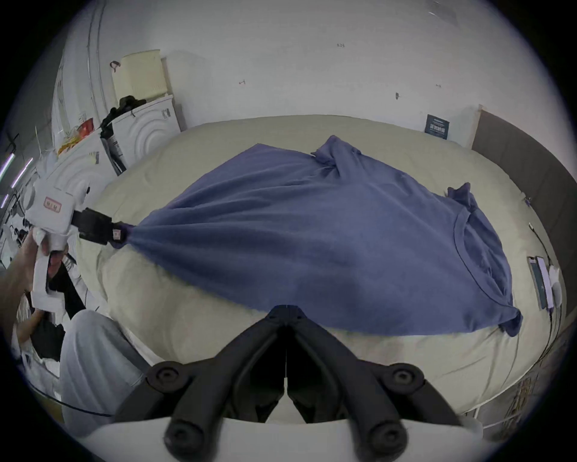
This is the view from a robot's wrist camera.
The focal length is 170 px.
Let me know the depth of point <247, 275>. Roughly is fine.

17 centimetres

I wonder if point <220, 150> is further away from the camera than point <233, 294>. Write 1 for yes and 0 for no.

1

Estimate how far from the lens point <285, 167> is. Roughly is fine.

30 centimetres

